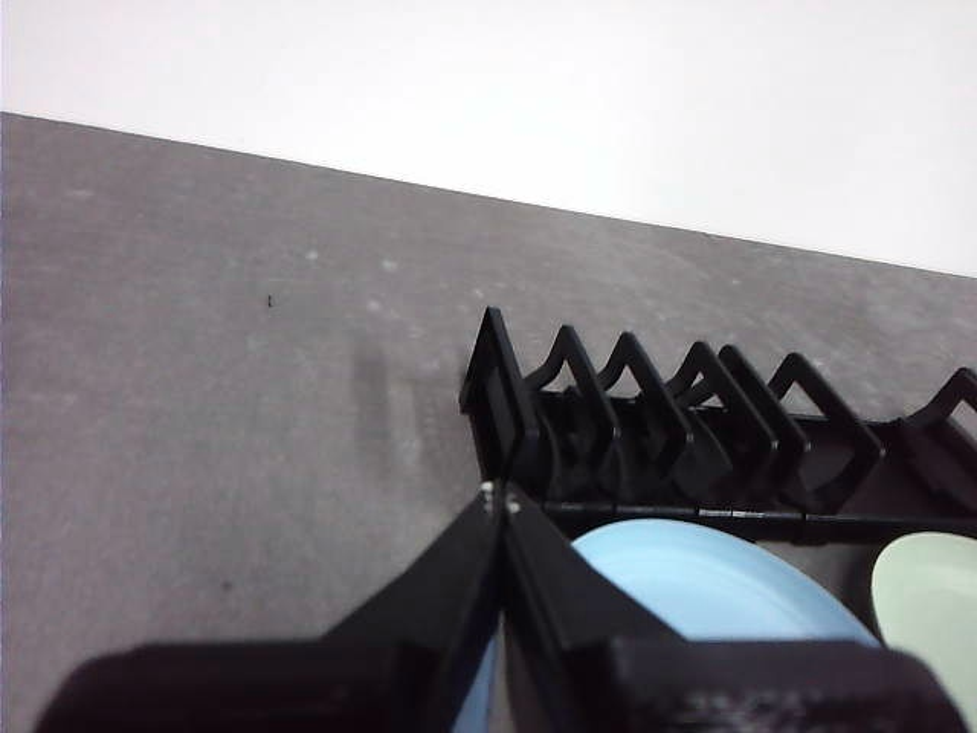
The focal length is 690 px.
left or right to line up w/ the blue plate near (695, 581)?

right

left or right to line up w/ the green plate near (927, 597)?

right

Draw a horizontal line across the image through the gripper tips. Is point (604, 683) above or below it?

below

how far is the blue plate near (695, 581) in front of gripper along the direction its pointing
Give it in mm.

211mm

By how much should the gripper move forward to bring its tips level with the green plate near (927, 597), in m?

0.241m

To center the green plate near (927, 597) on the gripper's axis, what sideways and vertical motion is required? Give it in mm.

right by 266mm; down by 215mm

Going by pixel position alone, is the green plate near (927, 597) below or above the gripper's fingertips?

below

